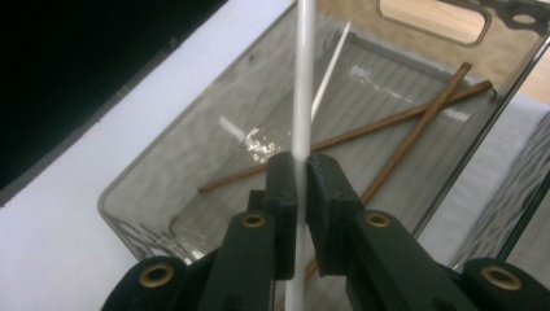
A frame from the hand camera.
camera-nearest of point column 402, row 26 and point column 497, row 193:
Point column 497, row 193
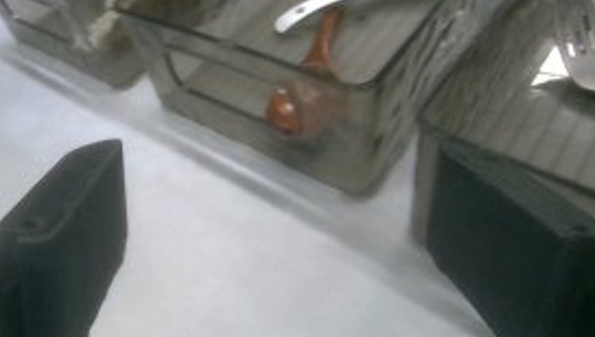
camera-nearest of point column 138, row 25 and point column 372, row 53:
Point column 138, row 25
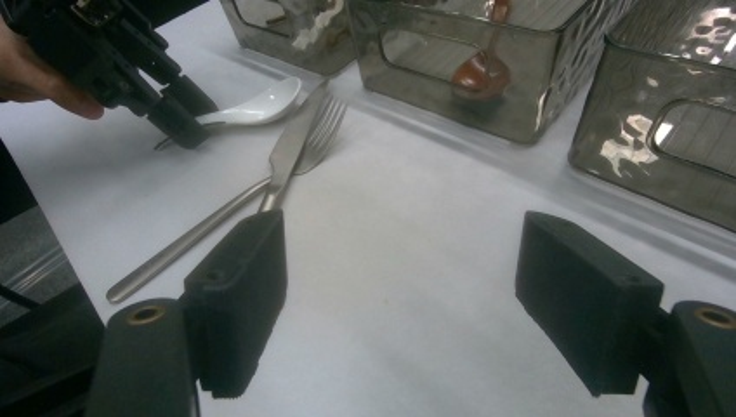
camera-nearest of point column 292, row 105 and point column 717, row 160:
Point column 717, row 160
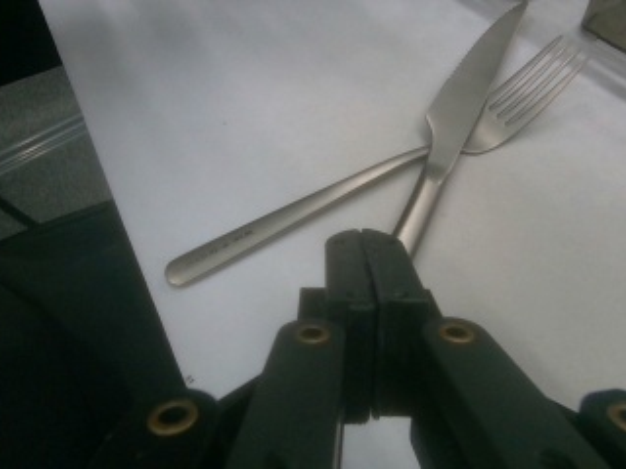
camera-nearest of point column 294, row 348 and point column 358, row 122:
Point column 294, row 348
